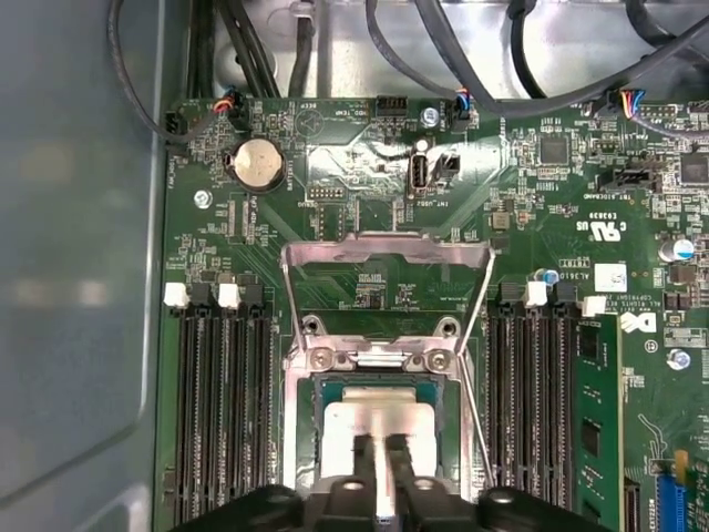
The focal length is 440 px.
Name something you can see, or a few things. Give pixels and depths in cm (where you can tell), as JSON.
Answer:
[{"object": "motherboard", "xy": [532, 222], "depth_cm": 18.0}, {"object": "hinged metal plate", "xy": [388, 249]}, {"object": "socket", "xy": [297, 426], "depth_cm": 17.5}, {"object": "cpu", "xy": [377, 413], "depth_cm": 16.8}]

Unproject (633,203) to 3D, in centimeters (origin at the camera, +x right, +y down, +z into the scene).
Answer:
(11.6, -2.8, 18.0)

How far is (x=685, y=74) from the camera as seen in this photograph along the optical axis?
193 millimetres

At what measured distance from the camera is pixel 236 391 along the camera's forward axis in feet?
0.578

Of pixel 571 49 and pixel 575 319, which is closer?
pixel 575 319

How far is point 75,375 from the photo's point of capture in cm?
13.2

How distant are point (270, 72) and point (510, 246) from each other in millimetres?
131

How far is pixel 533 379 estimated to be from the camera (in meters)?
0.173

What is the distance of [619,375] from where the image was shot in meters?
0.144

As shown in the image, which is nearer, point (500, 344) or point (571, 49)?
point (500, 344)

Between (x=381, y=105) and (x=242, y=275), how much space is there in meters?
0.091

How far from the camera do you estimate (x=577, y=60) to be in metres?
0.198

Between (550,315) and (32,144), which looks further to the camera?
(550,315)

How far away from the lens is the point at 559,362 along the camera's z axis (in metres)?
0.172

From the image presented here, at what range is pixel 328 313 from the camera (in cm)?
18.0

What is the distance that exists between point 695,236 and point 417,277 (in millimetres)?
116

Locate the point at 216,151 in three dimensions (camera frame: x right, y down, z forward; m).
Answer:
(-0.057, -0.050, 0.185)

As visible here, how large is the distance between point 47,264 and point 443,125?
0.150 meters
